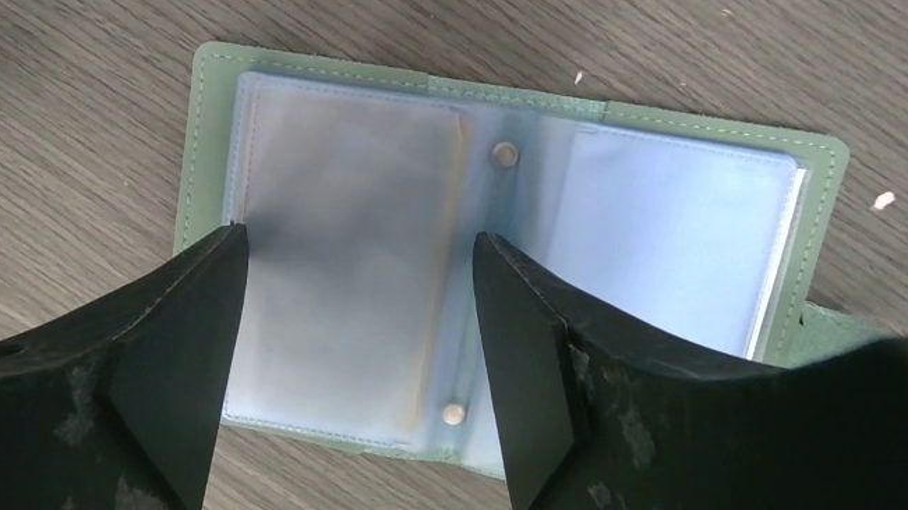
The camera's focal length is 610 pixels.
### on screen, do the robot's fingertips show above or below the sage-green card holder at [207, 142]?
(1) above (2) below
(2) below

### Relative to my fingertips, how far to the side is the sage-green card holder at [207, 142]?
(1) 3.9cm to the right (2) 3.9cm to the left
(2) 3.9cm to the left

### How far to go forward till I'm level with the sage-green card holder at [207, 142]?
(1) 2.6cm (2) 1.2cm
(1) 2.6cm

